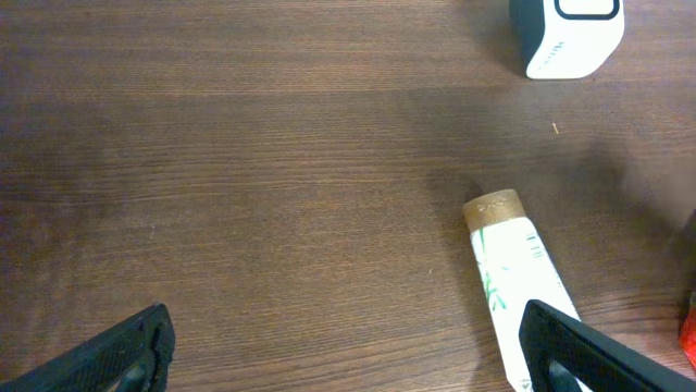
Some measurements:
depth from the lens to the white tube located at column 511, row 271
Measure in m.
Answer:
That's 0.273 m.
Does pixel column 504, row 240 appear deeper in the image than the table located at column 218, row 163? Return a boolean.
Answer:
False
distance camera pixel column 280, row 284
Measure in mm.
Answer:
The depth is 297 mm.
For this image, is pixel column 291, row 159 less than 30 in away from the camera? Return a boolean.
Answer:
True
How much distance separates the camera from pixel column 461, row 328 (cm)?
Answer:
Around 29.7 cm.
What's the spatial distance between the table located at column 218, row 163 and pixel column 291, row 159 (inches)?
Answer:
Straight line: 2.7 in.
